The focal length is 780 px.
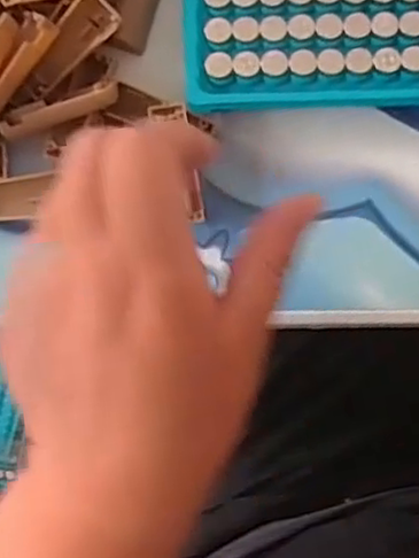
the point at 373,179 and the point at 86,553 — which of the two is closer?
the point at 86,553

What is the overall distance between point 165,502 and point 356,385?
155 millimetres

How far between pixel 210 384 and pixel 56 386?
0.154 feet

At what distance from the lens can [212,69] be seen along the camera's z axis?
12.47 inches

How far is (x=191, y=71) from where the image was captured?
321 millimetres

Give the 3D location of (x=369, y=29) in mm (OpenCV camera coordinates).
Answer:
(67, -105, 317)

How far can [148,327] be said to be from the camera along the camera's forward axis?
222 mm

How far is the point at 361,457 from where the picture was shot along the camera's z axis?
366mm

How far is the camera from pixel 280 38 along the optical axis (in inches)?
12.60

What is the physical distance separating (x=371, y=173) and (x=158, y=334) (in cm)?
14.9

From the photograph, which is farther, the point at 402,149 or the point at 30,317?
the point at 402,149

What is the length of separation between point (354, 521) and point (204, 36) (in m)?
0.222

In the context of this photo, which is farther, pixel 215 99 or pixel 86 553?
pixel 215 99

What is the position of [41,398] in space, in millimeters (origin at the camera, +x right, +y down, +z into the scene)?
(-52, 37, 245)

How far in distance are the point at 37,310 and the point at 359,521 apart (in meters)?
0.191

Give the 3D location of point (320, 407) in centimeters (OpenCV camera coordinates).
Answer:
(5.3, 6.0, 37.1)

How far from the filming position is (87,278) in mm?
228

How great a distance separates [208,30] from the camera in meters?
0.320

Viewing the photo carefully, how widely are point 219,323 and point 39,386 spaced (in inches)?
2.35

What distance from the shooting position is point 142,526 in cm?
23.9

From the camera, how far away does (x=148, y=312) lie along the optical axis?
8.75 inches
